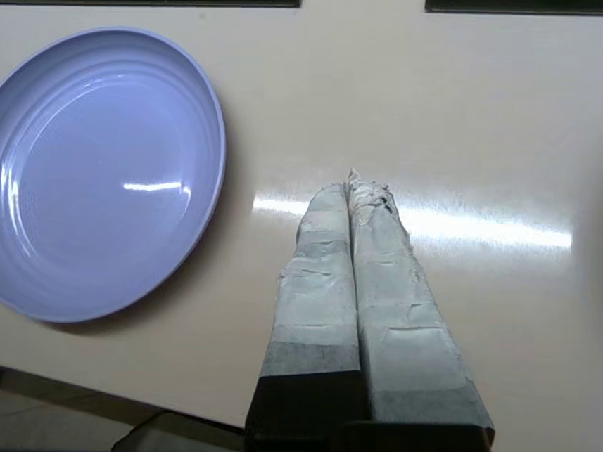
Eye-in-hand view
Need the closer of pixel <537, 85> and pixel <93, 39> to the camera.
Pixel <537, 85>
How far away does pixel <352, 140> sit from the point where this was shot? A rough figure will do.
11 inches
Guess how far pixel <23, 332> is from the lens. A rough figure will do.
12 inches
